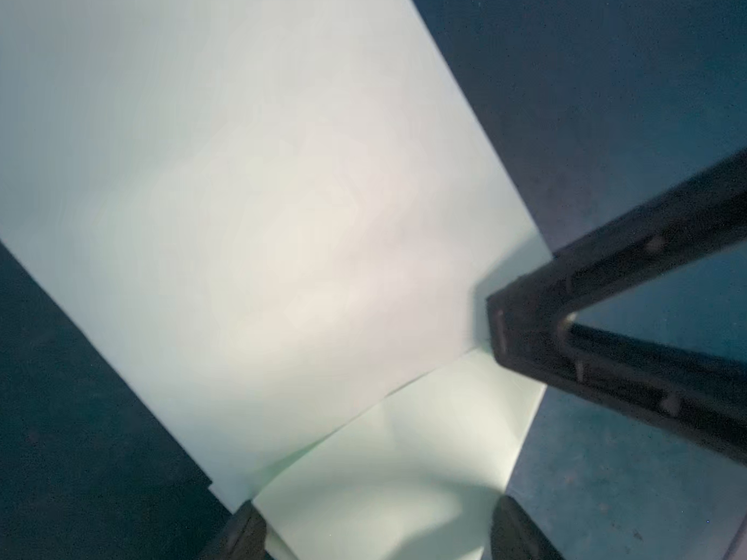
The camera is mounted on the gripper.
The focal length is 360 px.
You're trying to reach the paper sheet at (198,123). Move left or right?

I'd say left.

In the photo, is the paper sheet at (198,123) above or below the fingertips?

In the photo, the paper sheet at (198,123) is above the fingertips.

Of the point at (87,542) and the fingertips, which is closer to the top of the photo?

The fingertips are closer to the top edge than the point at (87,542).

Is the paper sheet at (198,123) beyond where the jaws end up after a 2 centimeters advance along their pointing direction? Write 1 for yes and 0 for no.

1

